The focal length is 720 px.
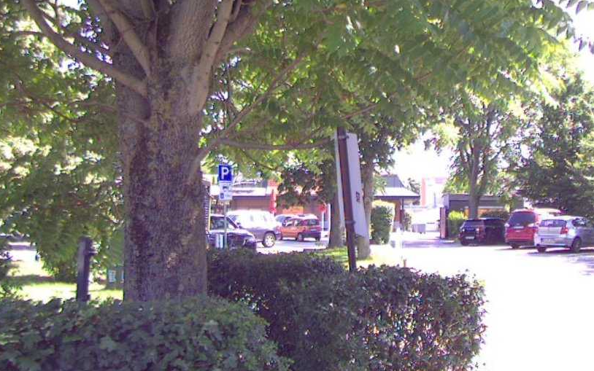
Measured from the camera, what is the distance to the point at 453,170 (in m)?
46.0

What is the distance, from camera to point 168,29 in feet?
14.6

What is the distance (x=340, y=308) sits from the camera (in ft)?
11.1

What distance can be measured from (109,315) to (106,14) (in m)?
1.92

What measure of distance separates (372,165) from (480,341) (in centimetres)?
1291

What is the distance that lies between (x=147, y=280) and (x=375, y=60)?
194cm

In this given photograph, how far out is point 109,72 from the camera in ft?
14.6

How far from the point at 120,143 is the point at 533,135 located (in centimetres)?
4124

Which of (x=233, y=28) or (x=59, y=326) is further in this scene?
(x=59, y=326)

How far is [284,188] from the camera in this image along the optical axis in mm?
21556

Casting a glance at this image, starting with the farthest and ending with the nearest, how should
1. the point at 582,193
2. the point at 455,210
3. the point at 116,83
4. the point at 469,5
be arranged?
the point at 455,210 > the point at 582,193 > the point at 116,83 > the point at 469,5

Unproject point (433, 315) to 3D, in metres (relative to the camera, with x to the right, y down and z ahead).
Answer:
(0.72, 0.67, 3.79)

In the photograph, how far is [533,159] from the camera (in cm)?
4020

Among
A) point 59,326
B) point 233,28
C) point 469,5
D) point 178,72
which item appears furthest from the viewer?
point 59,326

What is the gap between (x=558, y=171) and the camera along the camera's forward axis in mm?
37335

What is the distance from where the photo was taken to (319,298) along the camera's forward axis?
3.50 meters

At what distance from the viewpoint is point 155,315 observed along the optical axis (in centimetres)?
453

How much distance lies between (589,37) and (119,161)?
9.67 ft

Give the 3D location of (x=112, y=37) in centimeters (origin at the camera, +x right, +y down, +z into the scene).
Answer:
(-122, -93, 480)

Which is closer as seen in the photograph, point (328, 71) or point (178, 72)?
point (328, 71)

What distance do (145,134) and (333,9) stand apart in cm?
186

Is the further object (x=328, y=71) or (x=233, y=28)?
(x=233, y=28)

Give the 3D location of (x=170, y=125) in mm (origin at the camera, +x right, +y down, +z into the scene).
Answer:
(-792, -357, 4524)
